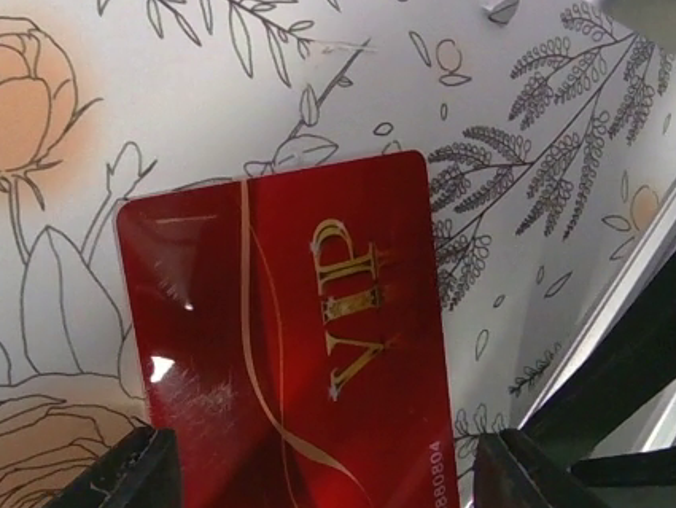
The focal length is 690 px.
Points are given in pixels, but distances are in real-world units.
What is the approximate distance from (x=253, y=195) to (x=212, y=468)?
0.041 metres

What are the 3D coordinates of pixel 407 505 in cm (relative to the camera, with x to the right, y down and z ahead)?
(1.2, 4.5, 12.6)

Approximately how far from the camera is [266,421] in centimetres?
10.8

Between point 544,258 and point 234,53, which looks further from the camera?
point 544,258

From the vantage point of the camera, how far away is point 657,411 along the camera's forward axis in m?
0.169

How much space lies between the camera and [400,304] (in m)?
0.121

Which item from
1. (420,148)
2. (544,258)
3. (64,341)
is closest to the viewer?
(64,341)

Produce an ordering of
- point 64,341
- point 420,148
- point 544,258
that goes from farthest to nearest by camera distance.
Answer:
point 544,258, point 420,148, point 64,341

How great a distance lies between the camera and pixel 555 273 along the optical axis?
0.144 metres

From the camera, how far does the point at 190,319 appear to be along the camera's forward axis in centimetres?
9.9

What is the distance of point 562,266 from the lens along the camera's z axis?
5.71 inches

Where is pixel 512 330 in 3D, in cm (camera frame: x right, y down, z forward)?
(3.4, 1.5, 13.8)

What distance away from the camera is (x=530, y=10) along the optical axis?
0.132 m

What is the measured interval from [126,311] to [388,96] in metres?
0.055

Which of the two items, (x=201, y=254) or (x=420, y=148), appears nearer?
(x=201, y=254)

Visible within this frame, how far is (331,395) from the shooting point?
11.4 cm

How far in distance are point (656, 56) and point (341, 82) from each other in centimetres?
8.8

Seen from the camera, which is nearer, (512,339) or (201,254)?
(201,254)

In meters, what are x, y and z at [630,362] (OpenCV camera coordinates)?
(0.053, 0.019, 0.127)

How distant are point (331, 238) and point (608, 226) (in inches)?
2.88

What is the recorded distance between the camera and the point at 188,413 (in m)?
0.101

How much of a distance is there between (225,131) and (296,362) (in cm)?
3.8

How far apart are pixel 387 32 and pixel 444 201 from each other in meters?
0.031
